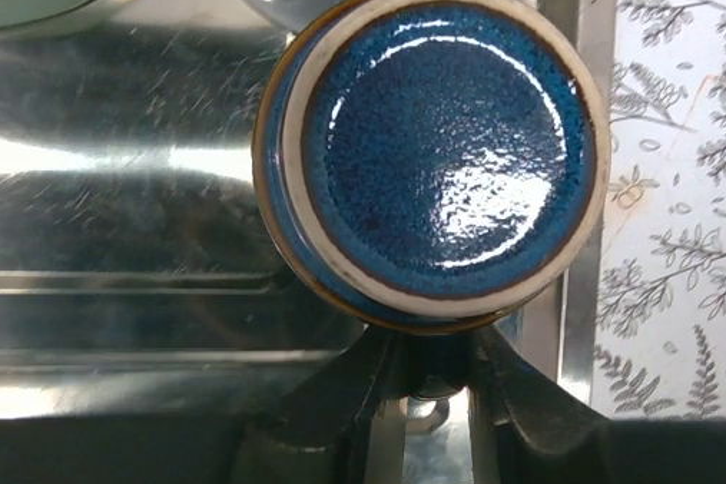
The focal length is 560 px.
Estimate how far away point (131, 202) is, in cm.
15.2
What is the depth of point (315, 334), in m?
0.16
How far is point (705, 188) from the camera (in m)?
0.18
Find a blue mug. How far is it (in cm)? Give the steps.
Pixel: (443, 148)
Edge pixels: (260, 113), (603, 199)
Size in the image = √((603 - 260)² + (199 - 113)²) = 354 px
True size ≈ 5.8 cm
Distance from the camera = focal length · true size / size in the image = 560 · 5.8 / 354 = 9.2 cm
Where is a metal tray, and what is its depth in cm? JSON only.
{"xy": [125, 192], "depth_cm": 15.1}
